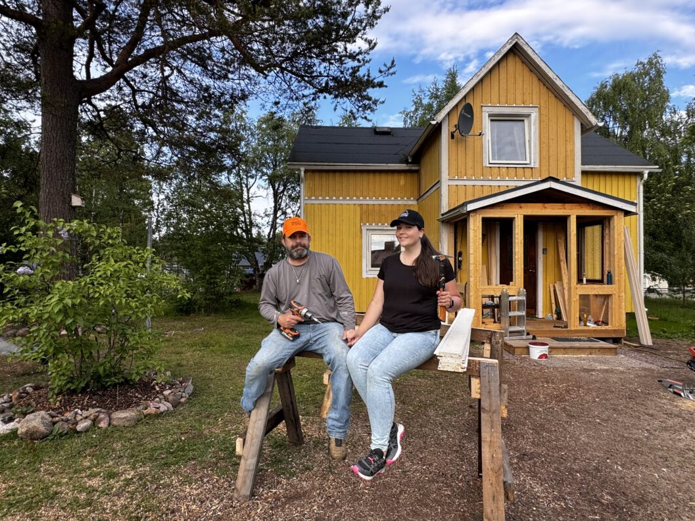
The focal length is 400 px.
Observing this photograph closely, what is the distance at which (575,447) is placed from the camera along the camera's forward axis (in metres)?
3.43

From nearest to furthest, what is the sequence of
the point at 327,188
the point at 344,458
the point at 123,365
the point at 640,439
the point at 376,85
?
the point at 344,458
the point at 640,439
the point at 123,365
the point at 376,85
the point at 327,188

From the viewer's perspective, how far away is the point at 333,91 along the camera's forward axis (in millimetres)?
7730

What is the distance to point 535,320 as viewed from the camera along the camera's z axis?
875cm

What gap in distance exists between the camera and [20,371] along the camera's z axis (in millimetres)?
5838

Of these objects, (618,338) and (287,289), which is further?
(618,338)

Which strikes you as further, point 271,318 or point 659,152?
point 659,152

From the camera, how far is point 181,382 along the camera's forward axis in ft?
16.3

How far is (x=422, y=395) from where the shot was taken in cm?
483

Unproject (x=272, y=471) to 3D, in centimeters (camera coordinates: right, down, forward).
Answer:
(-56, 158, 296)

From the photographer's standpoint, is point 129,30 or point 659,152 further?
point 659,152

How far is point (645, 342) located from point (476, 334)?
6.75 meters

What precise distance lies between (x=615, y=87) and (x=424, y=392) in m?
23.2

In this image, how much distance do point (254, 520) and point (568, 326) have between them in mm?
7316

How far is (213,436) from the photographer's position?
141 inches

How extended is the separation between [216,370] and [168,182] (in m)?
6.46

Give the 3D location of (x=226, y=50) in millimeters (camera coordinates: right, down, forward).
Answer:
(-2296, -3974, 7580)

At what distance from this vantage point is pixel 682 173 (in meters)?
13.9

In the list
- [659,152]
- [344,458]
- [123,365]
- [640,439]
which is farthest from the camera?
[659,152]

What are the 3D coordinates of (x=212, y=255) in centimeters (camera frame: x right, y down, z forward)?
(-424, -16, 1252)

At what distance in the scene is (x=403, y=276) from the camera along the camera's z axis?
2.89m

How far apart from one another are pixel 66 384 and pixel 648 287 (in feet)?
74.4

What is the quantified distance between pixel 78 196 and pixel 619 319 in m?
9.97
